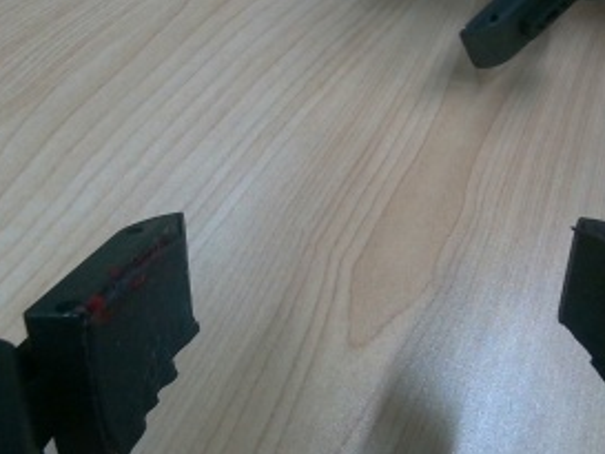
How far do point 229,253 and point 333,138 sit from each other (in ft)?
0.191

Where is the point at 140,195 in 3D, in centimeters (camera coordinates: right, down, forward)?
(-4.9, -0.9, 14.8)

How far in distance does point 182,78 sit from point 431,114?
0.093 m

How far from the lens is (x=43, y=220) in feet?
0.461

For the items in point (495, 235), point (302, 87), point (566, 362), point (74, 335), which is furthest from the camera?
point (302, 87)

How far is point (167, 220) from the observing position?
3.71 inches

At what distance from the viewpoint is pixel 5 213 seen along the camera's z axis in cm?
14.1

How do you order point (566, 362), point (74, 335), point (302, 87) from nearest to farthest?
point (74, 335)
point (566, 362)
point (302, 87)

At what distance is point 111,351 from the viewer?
0.071 m

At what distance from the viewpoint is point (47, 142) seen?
15.6 centimetres

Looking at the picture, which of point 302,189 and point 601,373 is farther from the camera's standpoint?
point 302,189

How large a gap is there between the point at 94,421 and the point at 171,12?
176 millimetres

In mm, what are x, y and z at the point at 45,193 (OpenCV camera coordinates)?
(-76, -10, 145)

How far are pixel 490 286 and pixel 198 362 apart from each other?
0.085m

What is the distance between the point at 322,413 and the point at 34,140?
4.81 inches

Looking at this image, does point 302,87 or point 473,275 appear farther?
point 302,87

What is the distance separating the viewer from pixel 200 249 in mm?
139

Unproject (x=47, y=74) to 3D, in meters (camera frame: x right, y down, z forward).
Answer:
(-0.090, -0.054, 0.174)

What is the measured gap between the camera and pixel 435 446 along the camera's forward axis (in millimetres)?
113

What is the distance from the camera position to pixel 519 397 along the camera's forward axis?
0.398 feet

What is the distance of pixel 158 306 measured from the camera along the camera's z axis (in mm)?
85

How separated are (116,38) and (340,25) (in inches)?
3.58
